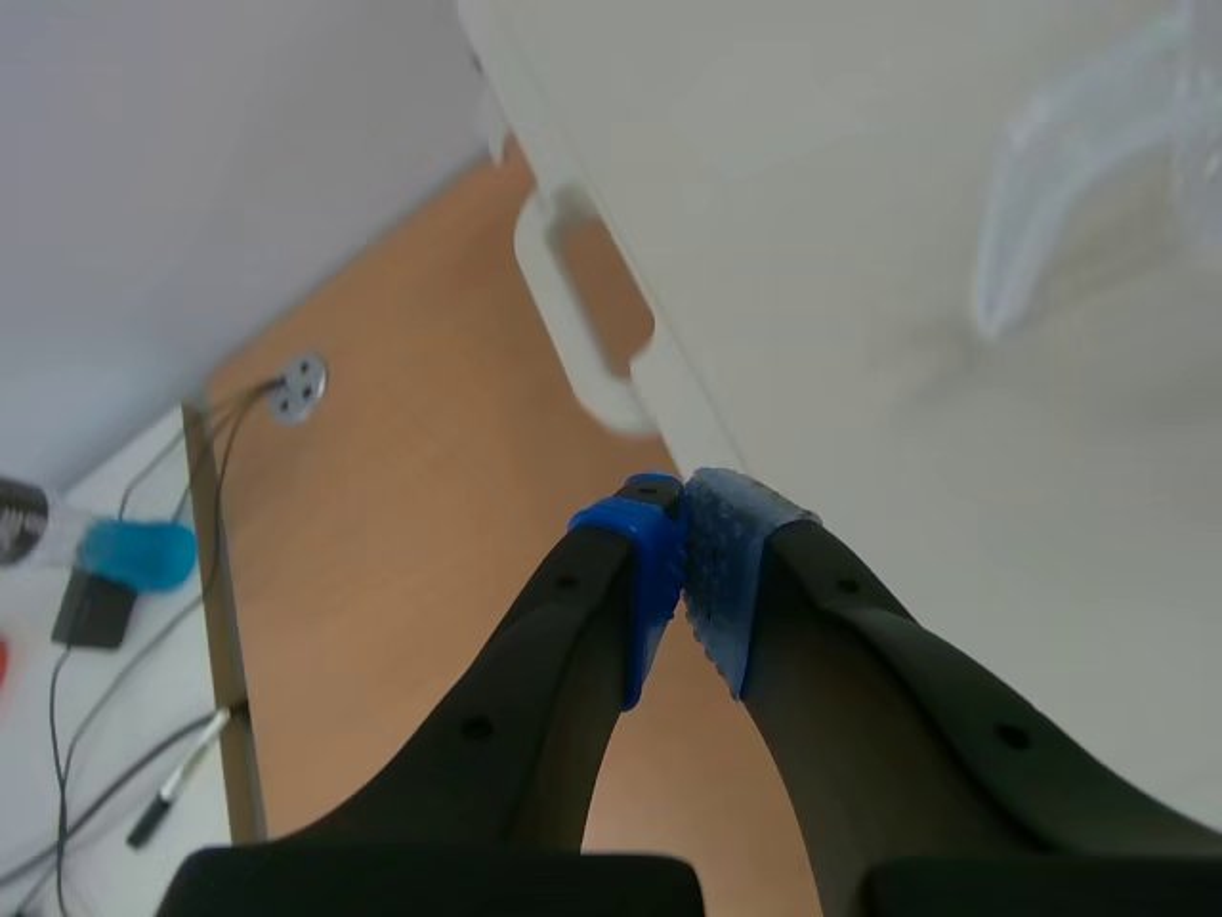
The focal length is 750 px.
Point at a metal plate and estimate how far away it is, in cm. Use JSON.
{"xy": [302, 390], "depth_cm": 70.9}
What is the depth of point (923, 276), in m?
0.250
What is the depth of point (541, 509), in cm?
56.7
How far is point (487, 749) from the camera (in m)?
0.067
